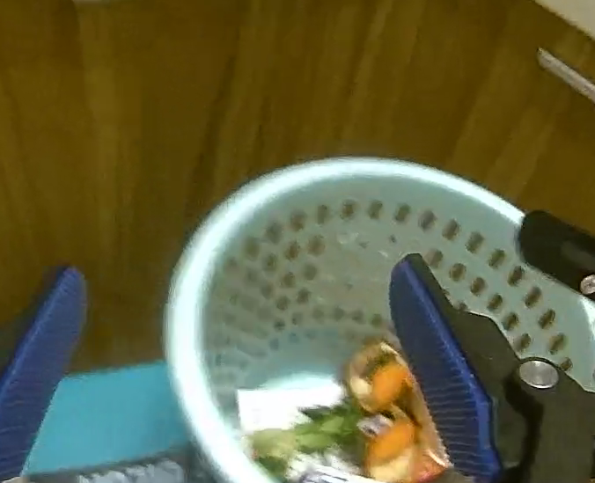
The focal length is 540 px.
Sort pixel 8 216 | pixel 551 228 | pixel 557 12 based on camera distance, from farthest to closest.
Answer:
pixel 8 216
pixel 557 12
pixel 551 228

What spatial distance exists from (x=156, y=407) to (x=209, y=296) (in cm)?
24.1

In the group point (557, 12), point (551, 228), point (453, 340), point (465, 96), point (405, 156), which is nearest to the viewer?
point (453, 340)

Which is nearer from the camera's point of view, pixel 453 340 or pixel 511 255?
pixel 453 340

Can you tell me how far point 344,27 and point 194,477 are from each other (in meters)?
0.467

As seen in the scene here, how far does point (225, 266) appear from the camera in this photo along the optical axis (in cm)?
32.6

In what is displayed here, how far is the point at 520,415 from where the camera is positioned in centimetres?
8.0

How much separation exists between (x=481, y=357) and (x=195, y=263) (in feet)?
0.728

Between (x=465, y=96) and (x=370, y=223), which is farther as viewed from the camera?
(x=465, y=96)

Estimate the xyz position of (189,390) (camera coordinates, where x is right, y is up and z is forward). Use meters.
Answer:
(-0.049, -0.071, 0.246)

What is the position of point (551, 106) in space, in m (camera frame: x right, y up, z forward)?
(0.222, 0.105, 0.421)

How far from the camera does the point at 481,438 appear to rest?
3.02 inches

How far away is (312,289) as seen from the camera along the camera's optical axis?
44.4 centimetres

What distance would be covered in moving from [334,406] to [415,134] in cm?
30.5

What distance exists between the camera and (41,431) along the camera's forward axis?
445 mm

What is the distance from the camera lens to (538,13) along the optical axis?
0.390 meters

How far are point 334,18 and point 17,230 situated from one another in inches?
15.05

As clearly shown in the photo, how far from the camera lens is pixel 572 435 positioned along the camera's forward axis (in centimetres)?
7.1

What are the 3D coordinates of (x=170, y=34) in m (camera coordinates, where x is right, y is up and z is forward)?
(-0.105, 0.170, 0.416)

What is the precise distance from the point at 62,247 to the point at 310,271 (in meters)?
0.268

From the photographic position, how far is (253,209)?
0.331 m

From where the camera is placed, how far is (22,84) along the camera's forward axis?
14.35 inches

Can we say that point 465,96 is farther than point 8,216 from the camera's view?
Yes
